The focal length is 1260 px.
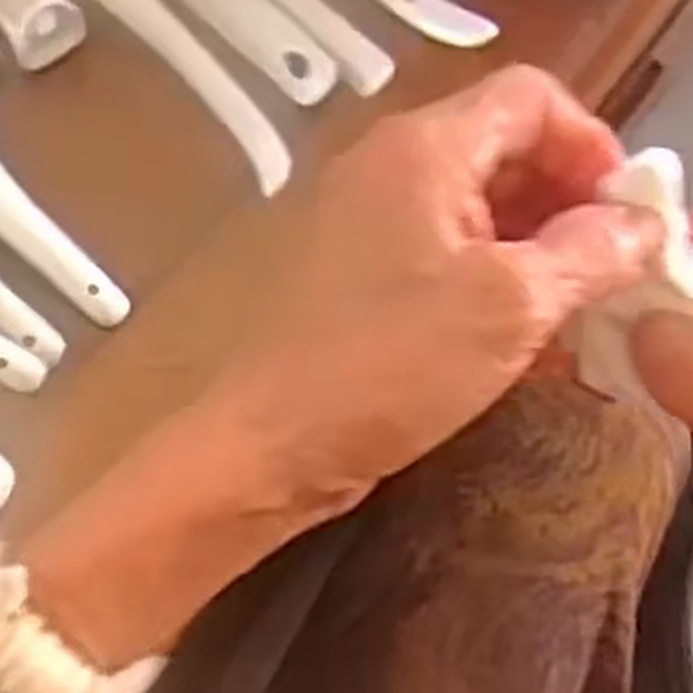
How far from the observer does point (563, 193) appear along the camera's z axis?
0.307 m

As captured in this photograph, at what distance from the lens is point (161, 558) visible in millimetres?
257

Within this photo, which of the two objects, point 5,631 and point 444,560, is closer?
point 5,631

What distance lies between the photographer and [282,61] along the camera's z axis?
0.464 meters

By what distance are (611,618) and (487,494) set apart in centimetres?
6.6

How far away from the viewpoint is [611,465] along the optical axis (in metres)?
0.458

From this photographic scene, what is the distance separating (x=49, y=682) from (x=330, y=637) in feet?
0.684

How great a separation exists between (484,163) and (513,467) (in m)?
0.195

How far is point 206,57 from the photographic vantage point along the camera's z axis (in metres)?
0.462

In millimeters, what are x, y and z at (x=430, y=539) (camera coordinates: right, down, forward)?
(29, 67, 452)

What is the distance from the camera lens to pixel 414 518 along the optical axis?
0.456 metres

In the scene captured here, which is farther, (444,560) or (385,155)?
(444,560)

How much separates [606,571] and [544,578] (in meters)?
0.027

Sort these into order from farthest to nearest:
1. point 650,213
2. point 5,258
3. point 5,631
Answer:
1. point 5,258
2. point 650,213
3. point 5,631

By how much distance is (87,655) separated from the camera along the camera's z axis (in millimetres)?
263

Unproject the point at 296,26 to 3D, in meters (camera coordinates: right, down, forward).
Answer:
(-0.019, -0.121, 0.467)

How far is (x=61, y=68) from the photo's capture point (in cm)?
47.7

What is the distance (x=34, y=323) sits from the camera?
1.381ft

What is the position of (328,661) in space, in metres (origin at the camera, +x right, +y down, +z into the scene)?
(-0.006, 0.108, 0.450)

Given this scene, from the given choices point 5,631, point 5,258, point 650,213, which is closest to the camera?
point 5,631

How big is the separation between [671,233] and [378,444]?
0.299 feet

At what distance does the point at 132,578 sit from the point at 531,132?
0.438ft

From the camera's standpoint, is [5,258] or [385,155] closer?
[385,155]
